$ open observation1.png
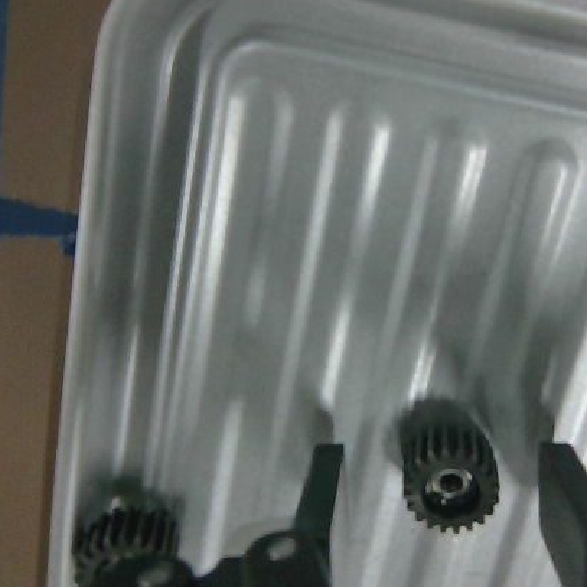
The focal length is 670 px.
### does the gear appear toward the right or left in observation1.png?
right

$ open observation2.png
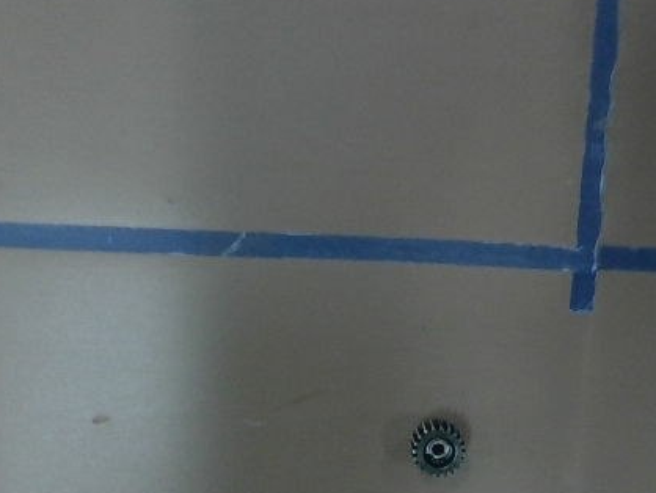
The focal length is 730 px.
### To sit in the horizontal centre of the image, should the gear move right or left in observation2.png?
left

